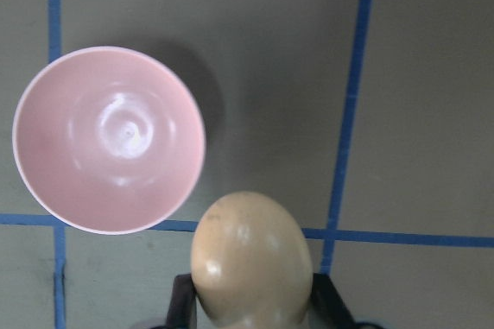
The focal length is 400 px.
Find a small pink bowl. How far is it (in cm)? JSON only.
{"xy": [109, 127], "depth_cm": 32.5}
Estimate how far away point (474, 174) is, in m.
0.34
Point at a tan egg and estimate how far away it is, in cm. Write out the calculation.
Pixel: (250, 262)
Endpoints: (196, 287), (309, 252)
Size in pixels = √((309 − 196)² + (287 − 252)²) = 118 px
Actual size ≈ 4.2 cm
Depth = focal length × actual size / size in pixels = 400 × 4.2 / 118 = 14.2 cm
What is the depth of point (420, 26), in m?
0.31
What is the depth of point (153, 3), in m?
0.31
